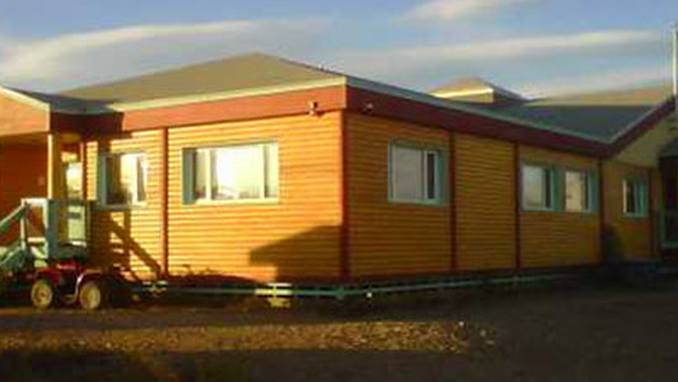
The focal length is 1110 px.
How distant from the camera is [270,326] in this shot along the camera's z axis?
1530cm

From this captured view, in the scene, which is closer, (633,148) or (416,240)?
(416,240)

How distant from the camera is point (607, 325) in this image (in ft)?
55.1

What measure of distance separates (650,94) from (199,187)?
19.7 meters

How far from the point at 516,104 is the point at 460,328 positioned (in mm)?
22470

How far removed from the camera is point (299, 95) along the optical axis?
62.0 feet

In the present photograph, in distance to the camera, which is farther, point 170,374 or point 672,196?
point 672,196

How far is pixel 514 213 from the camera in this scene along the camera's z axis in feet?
77.6

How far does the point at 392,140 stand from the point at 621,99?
699 inches

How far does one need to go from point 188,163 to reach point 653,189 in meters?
16.7

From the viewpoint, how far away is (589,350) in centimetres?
1418

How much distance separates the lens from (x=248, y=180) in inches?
777

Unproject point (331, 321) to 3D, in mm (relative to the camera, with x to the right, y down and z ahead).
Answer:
(-113, 1934, 16355)

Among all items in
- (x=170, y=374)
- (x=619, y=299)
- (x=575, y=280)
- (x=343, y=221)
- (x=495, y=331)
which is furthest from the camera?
(x=575, y=280)

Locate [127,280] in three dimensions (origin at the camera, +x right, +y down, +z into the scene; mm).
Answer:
(-3953, 1683, 20645)

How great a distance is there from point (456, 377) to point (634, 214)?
20.5 m

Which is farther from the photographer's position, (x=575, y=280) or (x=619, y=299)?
(x=575, y=280)

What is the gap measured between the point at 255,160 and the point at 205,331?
227 inches

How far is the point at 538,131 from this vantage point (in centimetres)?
2477

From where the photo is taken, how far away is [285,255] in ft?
62.3

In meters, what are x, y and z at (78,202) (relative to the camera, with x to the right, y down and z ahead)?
(-5.03, 0.23, 21.31)

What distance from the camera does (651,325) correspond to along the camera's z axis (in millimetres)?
17251

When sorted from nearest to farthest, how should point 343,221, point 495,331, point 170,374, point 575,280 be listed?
point 170,374 → point 495,331 → point 343,221 → point 575,280
